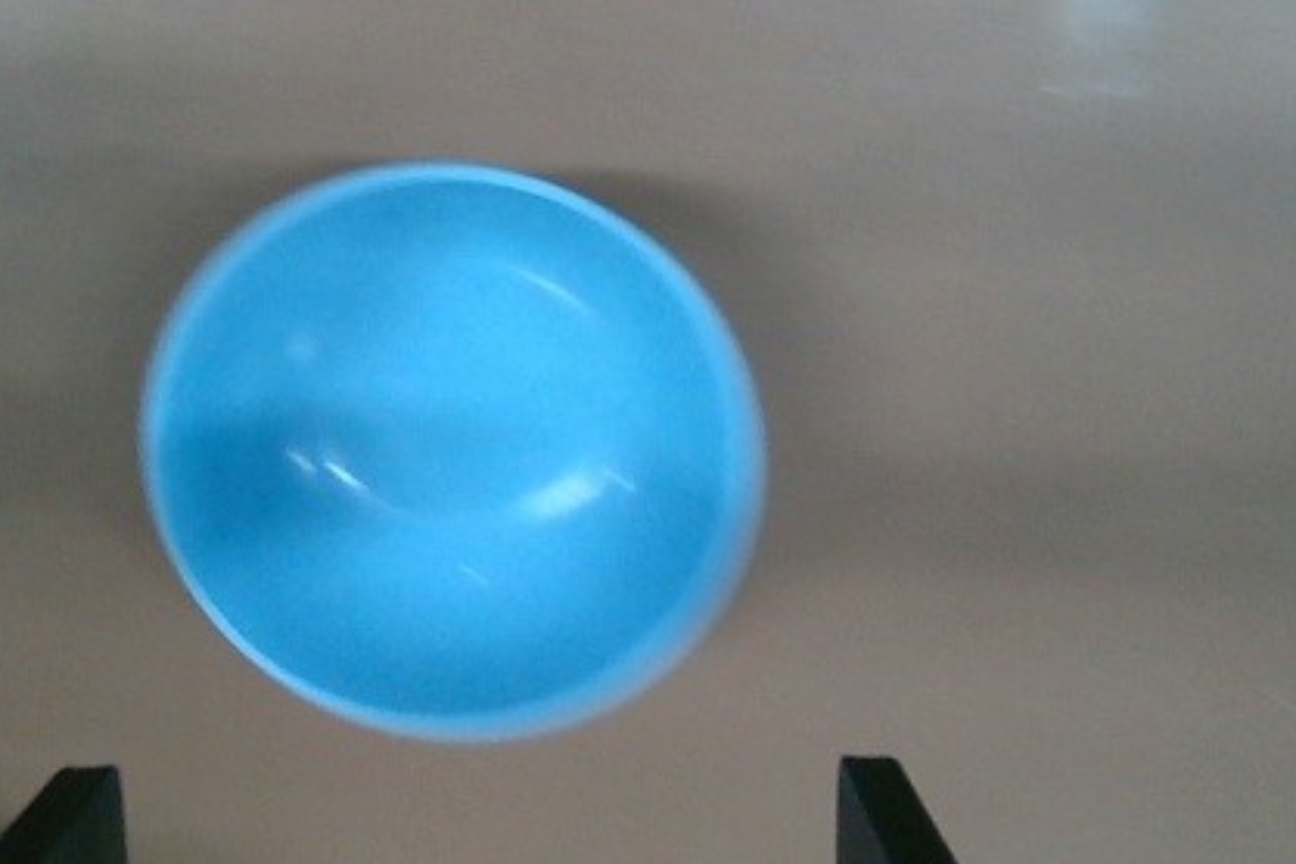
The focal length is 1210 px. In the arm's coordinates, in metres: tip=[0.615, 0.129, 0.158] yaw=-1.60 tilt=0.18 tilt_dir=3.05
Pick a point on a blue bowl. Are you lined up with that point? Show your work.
Blue bowl: at (452, 424)
Going straight down, the gripper lands at: (528, 416)
Error right in the picture ≈ -0.019 m
Error up in the picture ≈ -0.003 m
Picture right, in the arm's axes = (cos(yaw), sin(yaw)) = (cos(-1.60), sin(-1.60)) = (-0.029, -1.000)
Picture up, in the arm's axes = (-sin(yaw), cos(yaw)) = (1.000, -0.029)
Move = error right × picture right + error up × picture up = -0.019 × (-0.029, -1.000) + (-0.003) × (1.000, -0.029) = (-0.002, 0.019) m
Goal = tip + move = (0.615, 0.129) + (-0.002, 0.019) = (0.613, 0.148) m
Distance to move = √((-0.002)² + 0.019²) = 0.019 m
Lined up (within 0.02 m)? 0.019 < 0.02, so yes
